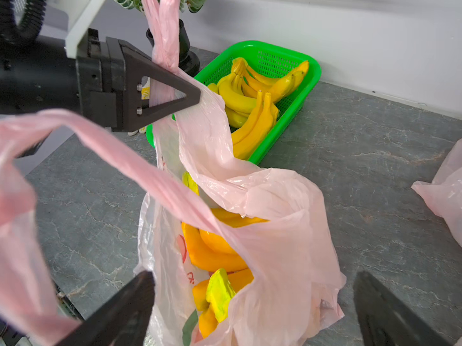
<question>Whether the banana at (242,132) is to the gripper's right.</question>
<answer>no</answer>
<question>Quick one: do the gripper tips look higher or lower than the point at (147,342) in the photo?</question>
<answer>higher</answer>
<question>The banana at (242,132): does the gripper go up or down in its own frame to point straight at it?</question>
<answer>down</answer>
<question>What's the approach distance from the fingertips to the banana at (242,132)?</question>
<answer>around 13.5 in</answer>
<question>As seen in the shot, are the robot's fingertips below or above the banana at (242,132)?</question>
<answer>below</answer>
